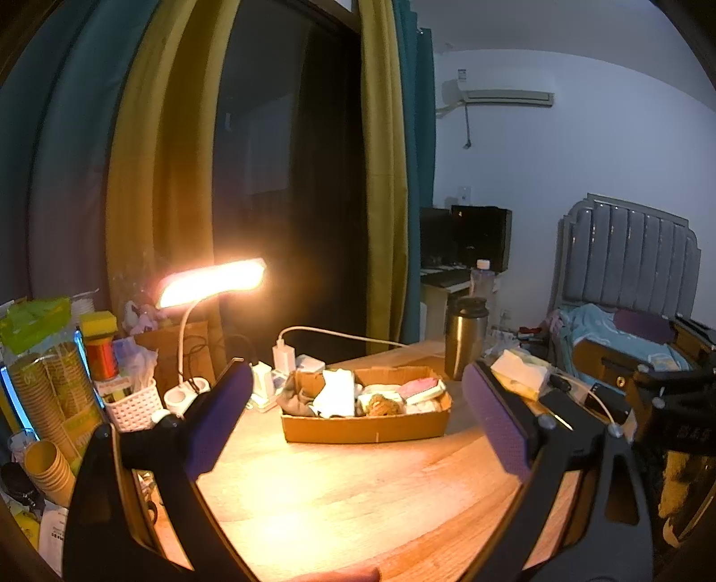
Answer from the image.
> the depth at the spot at pixel (441,288)? Round it.
1.3 m
> Camera distance of the spot at pixel (379,216)? Round it.
1.0 m
> What distance separates the spot at pixel (546,336) from the camera? Round it.
1.7 m
> What is the distance between the camera and the spot at pixel (545,288)? Round it.
1.8 m
> Are the camera and the spot at pixel (479,269) separated by more than 1.3 m? Reply YES or NO.
NO
